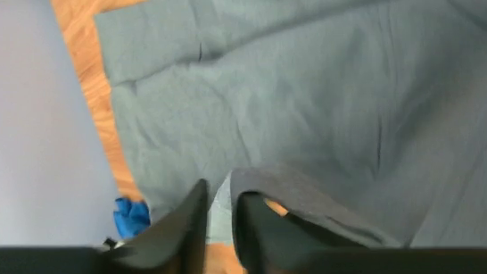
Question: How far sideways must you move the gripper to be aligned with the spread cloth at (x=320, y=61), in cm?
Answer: Right: 8.1 cm.

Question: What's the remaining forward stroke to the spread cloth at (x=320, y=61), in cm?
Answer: 16.2 cm.

